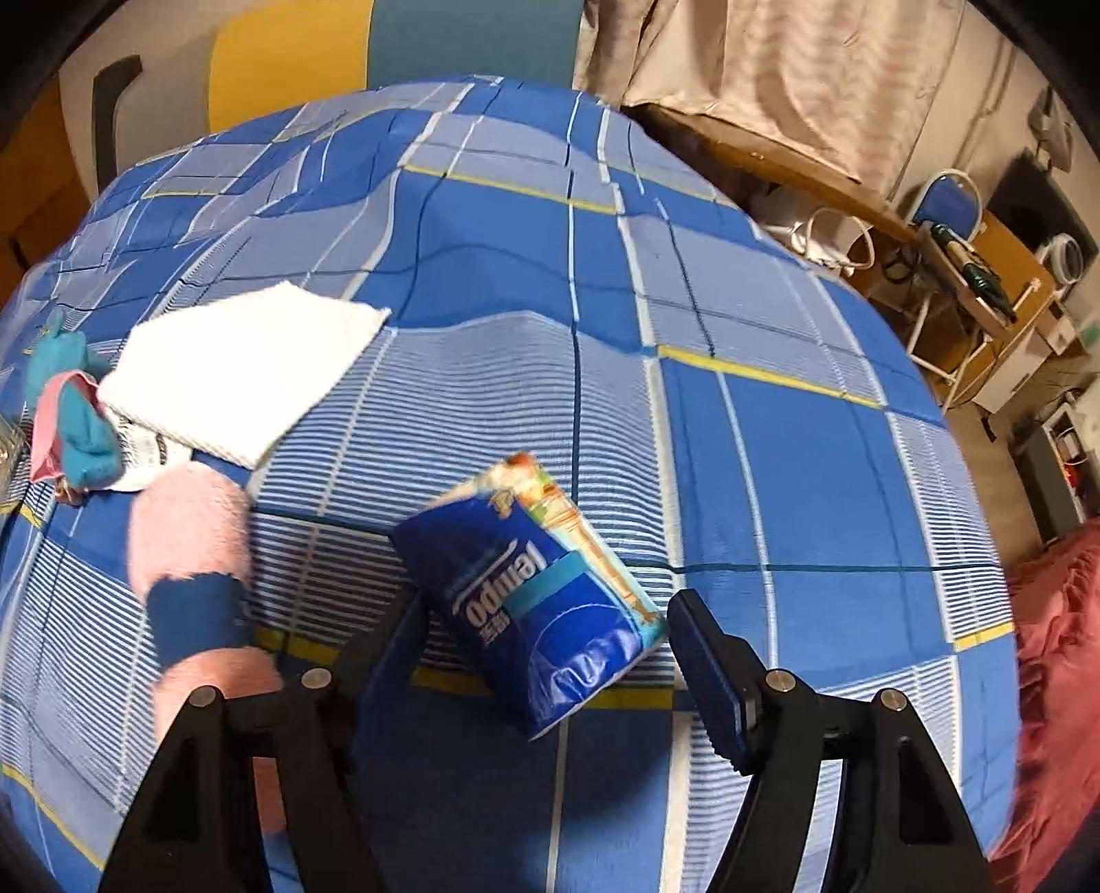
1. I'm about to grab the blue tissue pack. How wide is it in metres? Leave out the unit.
0.050
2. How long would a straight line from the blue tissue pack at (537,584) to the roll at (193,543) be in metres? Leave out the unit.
0.105
